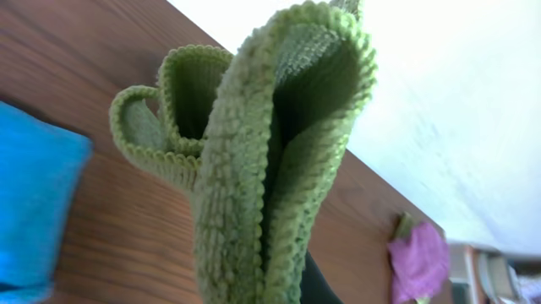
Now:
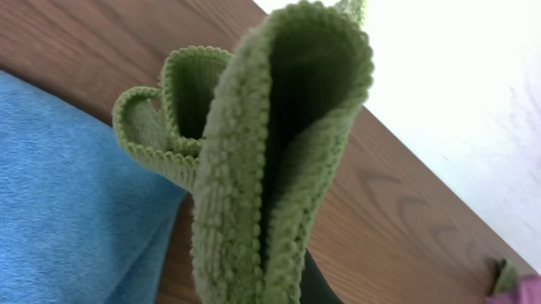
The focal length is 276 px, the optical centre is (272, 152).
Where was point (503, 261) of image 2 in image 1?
[403, 214]
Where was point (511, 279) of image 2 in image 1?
[408, 227]
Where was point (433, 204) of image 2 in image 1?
[339, 169]
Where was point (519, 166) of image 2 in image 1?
[404, 133]
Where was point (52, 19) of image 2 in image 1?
out of view
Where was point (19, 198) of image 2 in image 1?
out of view
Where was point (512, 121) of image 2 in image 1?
[390, 94]
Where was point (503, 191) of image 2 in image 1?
[398, 155]
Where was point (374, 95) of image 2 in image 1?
hidden
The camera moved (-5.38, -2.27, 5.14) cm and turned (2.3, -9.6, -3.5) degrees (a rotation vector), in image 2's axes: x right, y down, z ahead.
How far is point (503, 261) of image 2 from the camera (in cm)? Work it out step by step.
Same point in image 1: (403, 214)
Lens distortion: small
Corrected for the turn = (403, 214) rotated by (-2.3, 9.6, 3.5) degrees = (462, 243)
Parallax in x = 462 - 503 = -41 px
Pixels from centre = 462 - 272 = 190 px
Depth = (focal length * move right - pixels from centre * move ahead) / parallax = (276 * (-5.38) - 190 * 5.14) / (-41) = (-1484.88 - 976.6) / (-41) = -2461.48 / (-41) = 60.0 cm
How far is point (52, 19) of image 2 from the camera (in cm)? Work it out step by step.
Same point in image 1: out of view, so can't triangulate
Estimated depth ~ 18.0 cm
